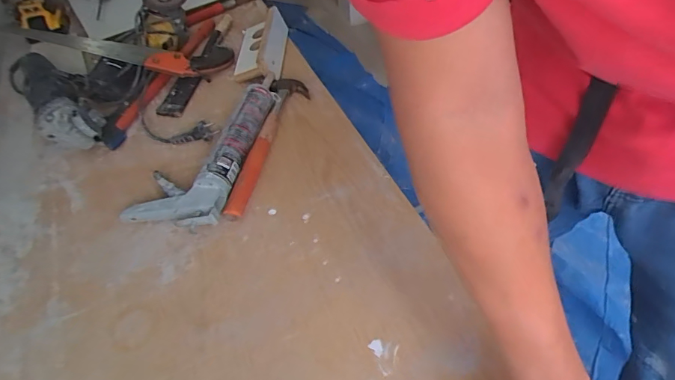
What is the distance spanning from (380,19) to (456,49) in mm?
47

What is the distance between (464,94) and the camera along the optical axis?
267mm

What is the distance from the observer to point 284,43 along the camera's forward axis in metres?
0.930

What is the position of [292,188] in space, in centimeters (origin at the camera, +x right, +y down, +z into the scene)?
(-6.9, -0.3, 68.6)

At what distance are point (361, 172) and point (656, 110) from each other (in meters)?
0.398

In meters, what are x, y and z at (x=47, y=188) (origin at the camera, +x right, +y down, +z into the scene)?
(-0.460, -0.003, 0.697)

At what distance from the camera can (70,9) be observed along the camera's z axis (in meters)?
1.078

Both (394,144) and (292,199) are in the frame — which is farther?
(394,144)

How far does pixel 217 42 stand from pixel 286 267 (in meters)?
0.589

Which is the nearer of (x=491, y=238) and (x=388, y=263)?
(x=491, y=238)

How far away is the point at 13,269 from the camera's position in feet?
1.942

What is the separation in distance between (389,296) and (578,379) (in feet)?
0.783

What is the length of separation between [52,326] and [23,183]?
0.284 meters

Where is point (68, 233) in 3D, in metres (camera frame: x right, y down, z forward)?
(-0.390, 0.063, 0.638)

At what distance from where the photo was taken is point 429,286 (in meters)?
0.557

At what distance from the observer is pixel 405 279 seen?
566mm

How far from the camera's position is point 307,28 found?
2.175m

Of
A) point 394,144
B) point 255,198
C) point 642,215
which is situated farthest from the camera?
point 394,144

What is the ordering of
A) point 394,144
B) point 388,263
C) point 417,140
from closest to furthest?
1. point 417,140
2. point 388,263
3. point 394,144

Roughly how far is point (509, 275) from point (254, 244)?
383 millimetres

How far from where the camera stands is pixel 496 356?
503mm

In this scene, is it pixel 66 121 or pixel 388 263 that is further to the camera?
pixel 66 121

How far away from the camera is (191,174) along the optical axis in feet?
2.351
